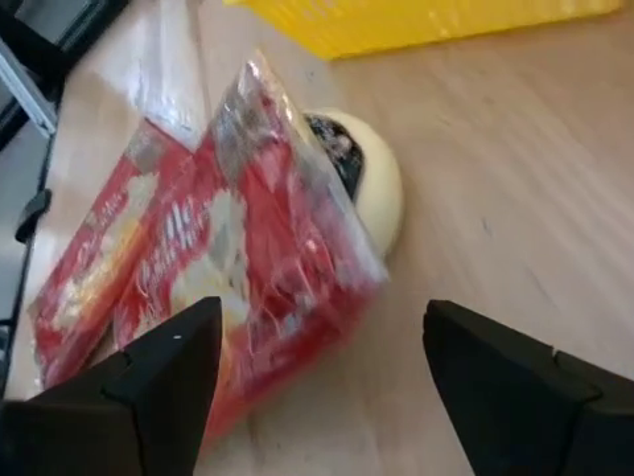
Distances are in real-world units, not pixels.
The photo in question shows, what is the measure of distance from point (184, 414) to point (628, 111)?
140 mm

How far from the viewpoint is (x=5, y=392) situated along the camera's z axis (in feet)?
0.94

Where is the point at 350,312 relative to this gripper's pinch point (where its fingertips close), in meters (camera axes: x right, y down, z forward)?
(0.007, -0.001, -0.002)

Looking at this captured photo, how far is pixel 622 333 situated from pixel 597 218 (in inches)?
1.22

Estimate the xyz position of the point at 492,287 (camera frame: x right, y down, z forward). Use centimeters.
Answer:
(5.0, 1.4, 12.9)

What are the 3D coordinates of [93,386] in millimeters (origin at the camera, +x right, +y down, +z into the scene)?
(-33, 22, 59)

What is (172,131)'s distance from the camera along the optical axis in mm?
267

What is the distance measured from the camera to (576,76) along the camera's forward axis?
0.14 metres

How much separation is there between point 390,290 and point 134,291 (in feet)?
0.43

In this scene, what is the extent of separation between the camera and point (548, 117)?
140 millimetres

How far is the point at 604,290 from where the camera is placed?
4.48 inches

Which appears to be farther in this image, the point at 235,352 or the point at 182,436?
the point at 235,352

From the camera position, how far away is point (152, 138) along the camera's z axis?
10.79 inches

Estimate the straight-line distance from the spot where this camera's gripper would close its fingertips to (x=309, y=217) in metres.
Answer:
0.03

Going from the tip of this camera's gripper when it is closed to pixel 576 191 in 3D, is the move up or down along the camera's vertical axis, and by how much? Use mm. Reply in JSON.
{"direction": "up", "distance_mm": 32}

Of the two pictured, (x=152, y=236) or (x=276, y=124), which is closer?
(x=276, y=124)

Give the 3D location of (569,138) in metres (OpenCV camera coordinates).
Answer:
(0.075, -0.030, 0.134)

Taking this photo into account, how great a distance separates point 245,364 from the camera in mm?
126

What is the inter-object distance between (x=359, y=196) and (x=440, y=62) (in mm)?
76

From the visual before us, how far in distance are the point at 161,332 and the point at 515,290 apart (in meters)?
0.10

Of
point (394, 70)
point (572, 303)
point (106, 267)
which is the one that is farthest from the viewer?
point (106, 267)

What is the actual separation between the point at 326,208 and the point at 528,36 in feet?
0.34

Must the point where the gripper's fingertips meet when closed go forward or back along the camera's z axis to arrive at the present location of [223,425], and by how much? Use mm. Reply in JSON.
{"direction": "forward", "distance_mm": 34}

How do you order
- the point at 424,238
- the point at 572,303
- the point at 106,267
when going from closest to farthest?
the point at 572,303 < the point at 424,238 < the point at 106,267

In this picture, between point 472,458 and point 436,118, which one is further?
point 436,118

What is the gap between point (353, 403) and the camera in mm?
139

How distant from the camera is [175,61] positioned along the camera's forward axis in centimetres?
33.2
